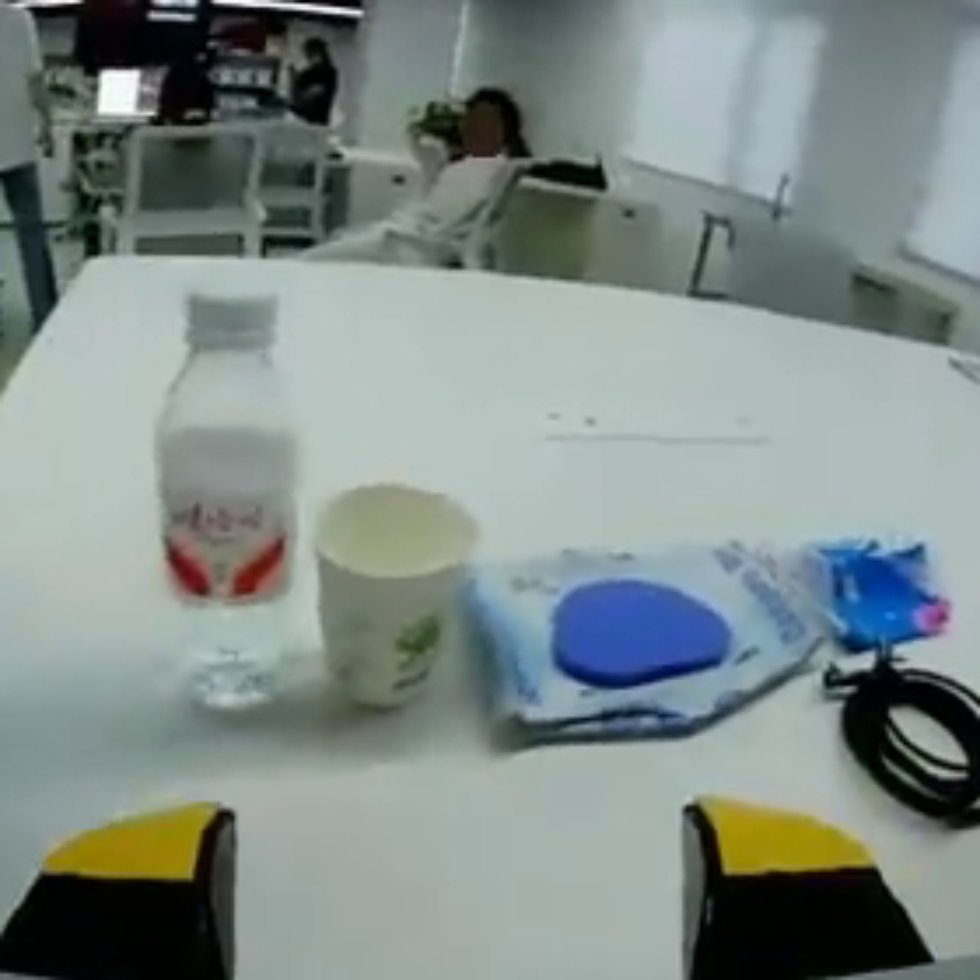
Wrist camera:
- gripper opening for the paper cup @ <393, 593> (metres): 0.058
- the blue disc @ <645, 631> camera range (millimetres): 384
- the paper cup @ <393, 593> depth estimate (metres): 0.281
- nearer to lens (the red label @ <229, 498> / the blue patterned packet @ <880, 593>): red label
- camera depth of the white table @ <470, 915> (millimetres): 238
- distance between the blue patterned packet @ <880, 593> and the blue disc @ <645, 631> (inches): 8.6
